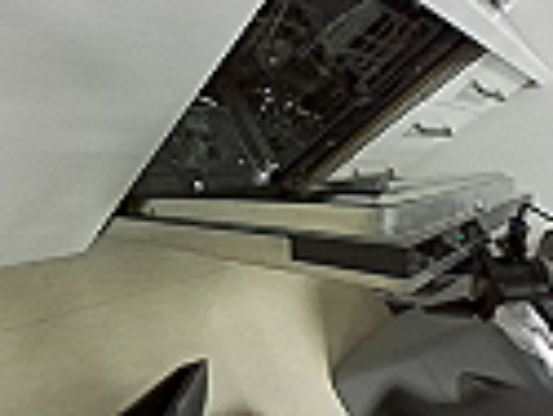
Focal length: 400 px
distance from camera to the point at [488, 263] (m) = 0.574
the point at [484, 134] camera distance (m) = 1.447
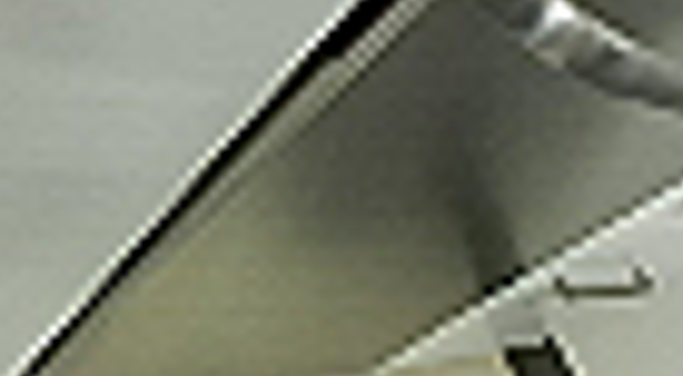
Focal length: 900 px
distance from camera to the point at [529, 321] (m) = 1.443
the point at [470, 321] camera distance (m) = 1.281
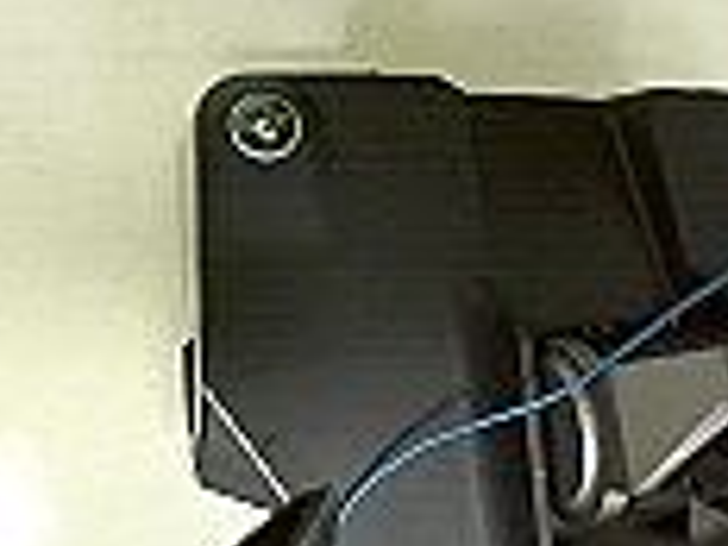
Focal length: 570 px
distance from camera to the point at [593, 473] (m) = 0.346
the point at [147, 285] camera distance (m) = 0.696
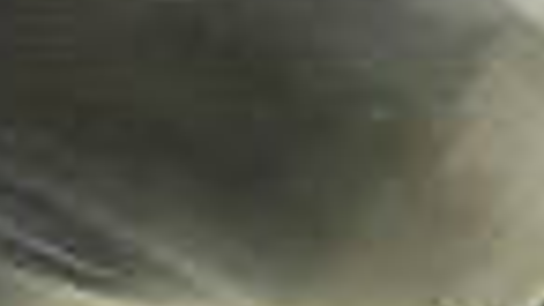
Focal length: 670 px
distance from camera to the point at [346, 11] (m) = 0.184
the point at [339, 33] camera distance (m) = 0.189
